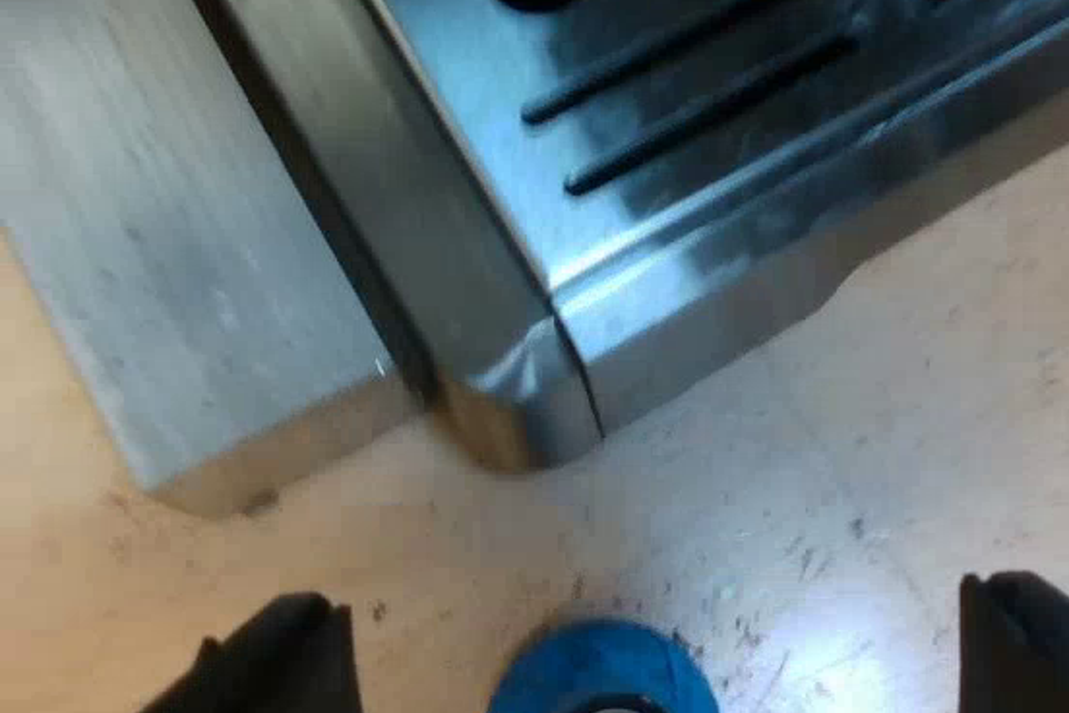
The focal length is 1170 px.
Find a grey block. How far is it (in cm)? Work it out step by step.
Position in the image: (155, 247)
Endpoints: (28, 273), (264, 132)
Apparent size = √((264 − 28)² + (273 − 132)²) = 275 px
Physical size ≈ 5.0 cm
Distance = focal length × physical size / apparent size = 1170 × 5.0 / 275 = 21.3 cm
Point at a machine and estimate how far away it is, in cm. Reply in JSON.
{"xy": [775, 111], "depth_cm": 22.8}
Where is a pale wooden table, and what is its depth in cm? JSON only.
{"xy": [930, 402], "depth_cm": 28.0}
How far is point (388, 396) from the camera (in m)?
0.235
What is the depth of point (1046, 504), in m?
0.277
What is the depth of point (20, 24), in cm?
22.6
